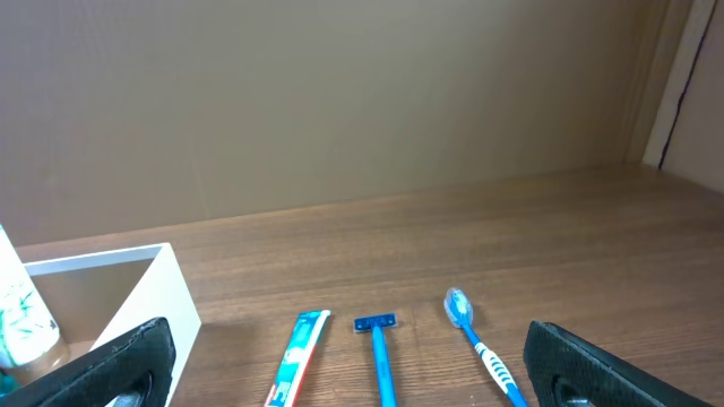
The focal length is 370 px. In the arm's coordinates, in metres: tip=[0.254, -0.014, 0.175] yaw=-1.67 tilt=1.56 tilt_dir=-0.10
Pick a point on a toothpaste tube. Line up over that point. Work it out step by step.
Toothpaste tube: at (312, 318)
Going straight down, the gripper lands: below the picture
Error right in the picture ≈ -0.067 m
Error up in the picture ≈ 0.207 m
Picture right, in the arm's axes = (cos(yaw), sin(yaw)) = (cos(-1.67), sin(-1.67)) = (-0.099, -0.995)
Picture up, in the arm's axes = (-sin(yaw), cos(yaw)) = (0.995, -0.099)
Move = error right · picture right + error up · picture up = -0.067 · (-0.099, -0.995) + 0.207 · (0.995, -0.099) = (0.213, 0.046) m
Target = tip + move = (0.254, -0.014) + (0.213, 0.046) = (0.467, 0.032) m
Distance to move = √(0.213² + 0.046²) = 0.218 m
Lined up to begin with (within 0.02 m)? 0.218 ≥ 0.02, so no
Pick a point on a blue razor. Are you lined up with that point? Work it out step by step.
Blue razor: at (368, 323)
Going straight down, the gripper lands: below the picture
Error right in the picture ≈ -0.013 m
Error up in the picture ≈ 0.199 m
Picture right, in the arm's axes = (cos(yaw), sin(yaw)) = (cos(-1.67), sin(-1.67)) = (-0.099, -0.995)
Picture up, in the arm's axes = (-sin(yaw), cos(yaw)) = (0.995, -0.099)
Move = error right · picture right + error up · picture up = -0.013 · (-0.099, -0.995) + 0.199 · (0.995, -0.099) = (0.199, -0.007) m
Target = tip + move = (0.254, -0.014) + (0.199, -0.007) = (0.453, -0.021) m
Distance to move = √(0.199² + (-0.007)²) = 0.199 m
Lined up (within 0.02 m)? 0.199 ≥ 0.02, so no
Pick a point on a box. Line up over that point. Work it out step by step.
Box: at (106, 289)
Going straight down, the gripper lands: below the picture
Error right in the picture ≈ -0.267 m
Error up in the picture ≈ 0.216 m
Picture right, in the arm's axes = (cos(yaw), sin(yaw)) = (cos(-1.67), sin(-1.67)) = (-0.099, -0.995)
Picture up, in the arm's axes = (-sin(yaw), cos(yaw)) = (0.995, -0.099)
Move = error right · picture right + error up · picture up = -0.267 · (-0.099, -0.995) + 0.216 · (0.995, -0.099) = (0.241, 0.244) m
Target = tip + move = (0.254, -0.014) + (0.241, 0.244) = (0.495, 0.230) m
Distance to move = √(0.241² + 0.244²) = 0.343 m
Lined up to begin with (within 0.02 m)? 0.343 ≥ 0.02, so no
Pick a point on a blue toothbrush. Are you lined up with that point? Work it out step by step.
Blue toothbrush: at (458, 309)
Going straight down, the gripper lands: below the picture
Error right in the picture ≈ 0.073 m
Error up in the picture ≈ 0.196 m
Picture right, in the arm's axes = (cos(yaw), sin(yaw)) = (cos(-1.67), sin(-1.67)) = (-0.099, -0.995)
Picture up, in the arm's axes = (-sin(yaw), cos(yaw)) = (0.995, -0.099)
Move = error right · picture right + error up · picture up = 0.073 · (-0.099, -0.995) + 0.196 · (0.995, -0.099) = (0.188, -0.092) m
Target = tip + move = (0.254, -0.014) + (0.188, -0.092) = (0.442, -0.106) m
Distance to move = √(0.188² + (-0.092)²) = 0.209 m
Lined up (within 0.02 m)? 0.209 ≥ 0.02, so no
